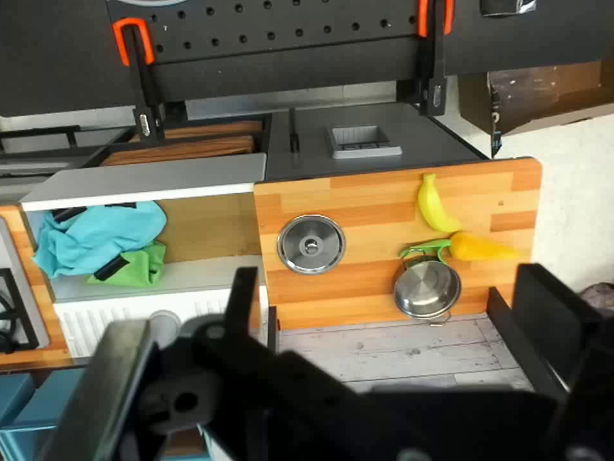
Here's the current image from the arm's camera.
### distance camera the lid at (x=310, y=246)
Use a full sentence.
From the lens, the lid at (x=310, y=246) is about 26.9 inches away.

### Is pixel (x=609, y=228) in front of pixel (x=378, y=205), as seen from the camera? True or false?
False

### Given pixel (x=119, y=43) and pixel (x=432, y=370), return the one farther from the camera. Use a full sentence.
Between pixel (x=432, y=370) and pixel (x=119, y=43), the one that lies farther from the camera is pixel (x=432, y=370).

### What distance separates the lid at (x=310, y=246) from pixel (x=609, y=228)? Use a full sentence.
As the crow flies, the lid at (x=310, y=246) to pixel (x=609, y=228) is 41.7 inches.

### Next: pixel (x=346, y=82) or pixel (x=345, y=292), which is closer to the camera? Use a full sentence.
Looking at pixel (x=346, y=82) and pixel (x=345, y=292), the camera sits closer to pixel (x=346, y=82).

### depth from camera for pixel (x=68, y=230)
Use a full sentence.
Pixel (x=68, y=230) appears at a camera distance of 28.3 inches.

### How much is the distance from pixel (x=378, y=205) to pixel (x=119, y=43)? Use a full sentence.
The distance from pixel (x=378, y=205) to pixel (x=119, y=43) is 15.0 inches.

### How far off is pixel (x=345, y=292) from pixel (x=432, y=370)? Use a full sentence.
Pixel (x=345, y=292) lies at a distance from pixel (x=432, y=370) of about 6.6 inches.

